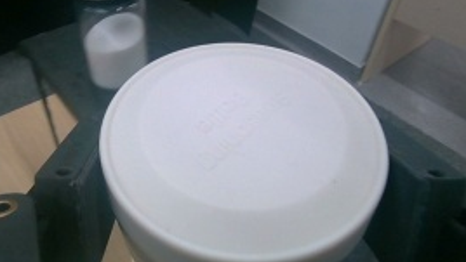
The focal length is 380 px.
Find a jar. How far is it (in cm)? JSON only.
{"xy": [244, 179], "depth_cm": 7.6}
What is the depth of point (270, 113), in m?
0.087
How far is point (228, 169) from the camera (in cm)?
7.7
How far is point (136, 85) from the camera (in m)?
0.092
